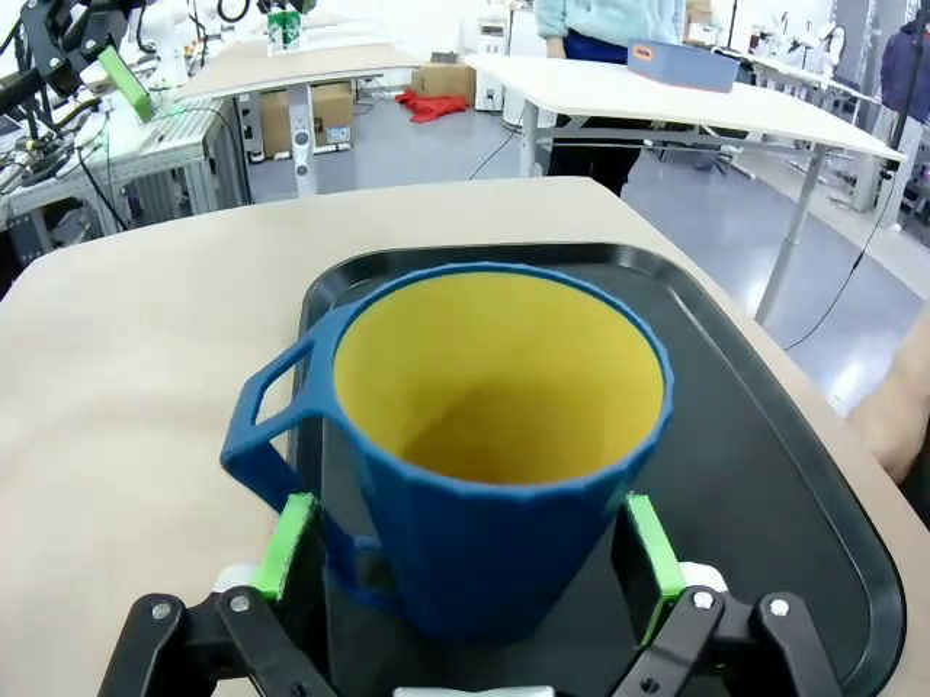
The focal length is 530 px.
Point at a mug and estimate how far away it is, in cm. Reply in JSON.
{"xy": [499, 392], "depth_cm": 15.4}
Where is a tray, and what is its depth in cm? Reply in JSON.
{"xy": [792, 530], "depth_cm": 20.9}
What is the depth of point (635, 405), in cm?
12.2
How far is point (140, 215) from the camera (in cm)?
156.9
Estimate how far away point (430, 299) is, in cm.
14.1
